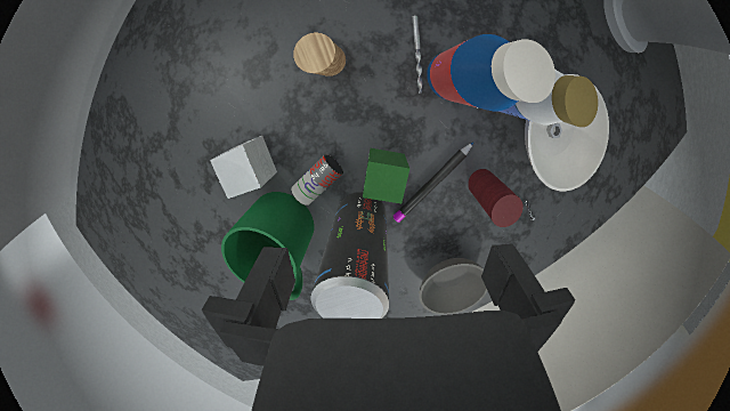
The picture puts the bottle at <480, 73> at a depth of 11 cm.
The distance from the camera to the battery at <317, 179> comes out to 23 cm.
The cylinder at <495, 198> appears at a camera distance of 19 cm.
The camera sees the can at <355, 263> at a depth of 16 cm.
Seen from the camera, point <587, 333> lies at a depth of 31 cm.
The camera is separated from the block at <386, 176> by 20 cm.
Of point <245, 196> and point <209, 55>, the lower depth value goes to point <209, 55>.
